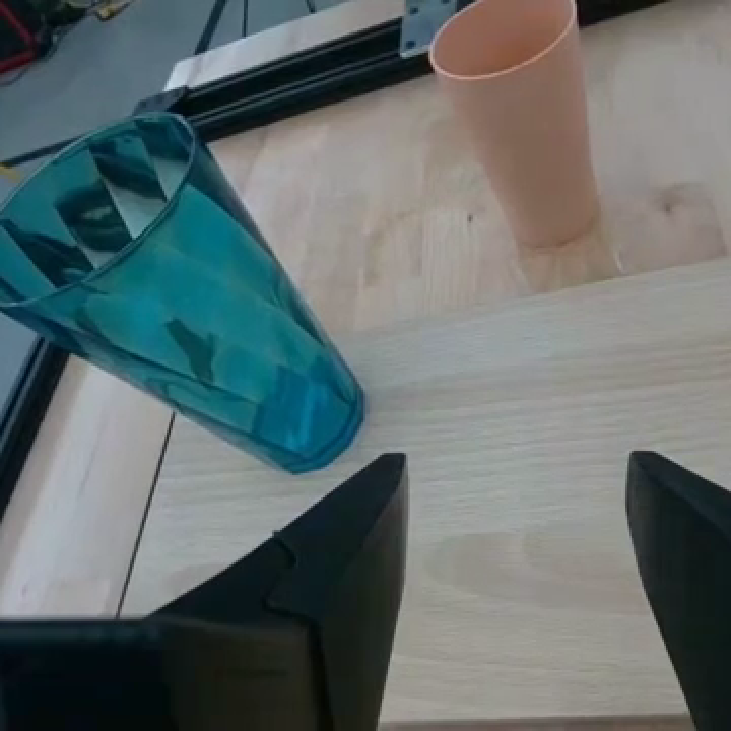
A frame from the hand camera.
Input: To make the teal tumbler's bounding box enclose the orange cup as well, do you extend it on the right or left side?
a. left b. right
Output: b. right
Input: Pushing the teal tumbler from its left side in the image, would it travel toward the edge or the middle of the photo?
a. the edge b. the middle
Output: b. the middle
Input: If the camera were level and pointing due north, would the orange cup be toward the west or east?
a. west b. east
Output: b. east
